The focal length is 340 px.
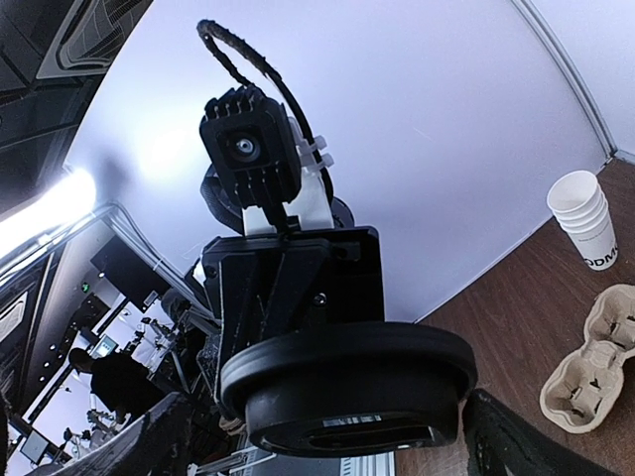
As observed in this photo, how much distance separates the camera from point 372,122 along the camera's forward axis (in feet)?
2.038

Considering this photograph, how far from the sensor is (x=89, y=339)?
276.5 cm

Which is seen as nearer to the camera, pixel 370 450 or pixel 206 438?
pixel 370 450

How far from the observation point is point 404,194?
0.678 meters

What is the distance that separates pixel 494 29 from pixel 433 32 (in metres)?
0.132

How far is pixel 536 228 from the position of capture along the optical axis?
63.7 cm

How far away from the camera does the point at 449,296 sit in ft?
2.365

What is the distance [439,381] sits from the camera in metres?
0.086

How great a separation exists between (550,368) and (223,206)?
49.7 centimetres

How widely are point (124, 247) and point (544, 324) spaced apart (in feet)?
3.260

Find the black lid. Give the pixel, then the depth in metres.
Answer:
(347, 382), 0.081 metres

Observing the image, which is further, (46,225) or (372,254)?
(46,225)

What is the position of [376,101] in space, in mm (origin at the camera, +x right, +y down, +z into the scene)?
(103, -255, 603)

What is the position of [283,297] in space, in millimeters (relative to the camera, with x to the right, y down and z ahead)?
(-16, 26, 141)

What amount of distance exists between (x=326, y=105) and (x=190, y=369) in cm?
371.7

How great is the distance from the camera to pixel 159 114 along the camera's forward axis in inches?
24.95

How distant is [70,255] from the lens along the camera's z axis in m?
3.895

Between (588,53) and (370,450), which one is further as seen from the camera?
(588,53)
